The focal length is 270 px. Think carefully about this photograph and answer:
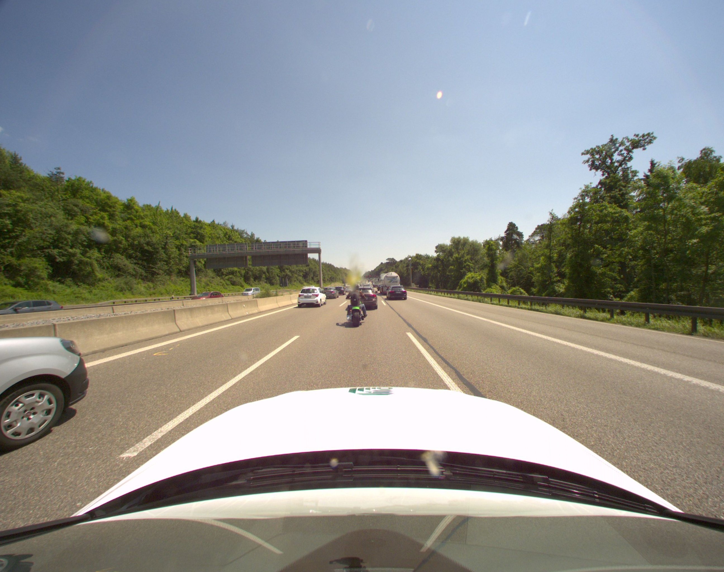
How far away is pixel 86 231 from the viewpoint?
33.4m

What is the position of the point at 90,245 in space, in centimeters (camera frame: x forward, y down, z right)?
(3639, -510, -3713)

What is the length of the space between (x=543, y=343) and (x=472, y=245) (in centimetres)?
6073

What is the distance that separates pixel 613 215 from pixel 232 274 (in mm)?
71499

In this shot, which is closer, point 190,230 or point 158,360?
point 158,360

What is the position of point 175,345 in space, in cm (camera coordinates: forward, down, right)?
(736, 165, -520)

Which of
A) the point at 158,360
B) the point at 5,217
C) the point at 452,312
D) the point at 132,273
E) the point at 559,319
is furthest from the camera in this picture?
the point at 132,273

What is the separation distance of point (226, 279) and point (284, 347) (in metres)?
67.1

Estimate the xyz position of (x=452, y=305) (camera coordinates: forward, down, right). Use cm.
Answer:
(1920, 150, 609)

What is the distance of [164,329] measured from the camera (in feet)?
29.2

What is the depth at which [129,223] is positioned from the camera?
40.8 meters

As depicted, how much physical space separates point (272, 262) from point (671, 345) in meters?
45.6

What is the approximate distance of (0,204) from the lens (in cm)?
2715

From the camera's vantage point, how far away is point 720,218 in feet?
53.0

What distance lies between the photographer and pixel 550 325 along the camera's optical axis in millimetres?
9665

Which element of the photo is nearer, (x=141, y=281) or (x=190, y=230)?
(x=141, y=281)

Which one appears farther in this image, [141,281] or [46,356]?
[141,281]

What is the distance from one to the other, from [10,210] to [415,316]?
138 ft

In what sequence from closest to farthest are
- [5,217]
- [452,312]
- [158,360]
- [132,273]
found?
[158,360] < [452,312] < [5,217] < [132,273]

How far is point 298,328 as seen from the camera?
33.1 ft

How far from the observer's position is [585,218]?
78.3ft

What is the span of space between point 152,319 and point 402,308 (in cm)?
1301

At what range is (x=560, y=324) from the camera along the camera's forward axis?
9656 mm
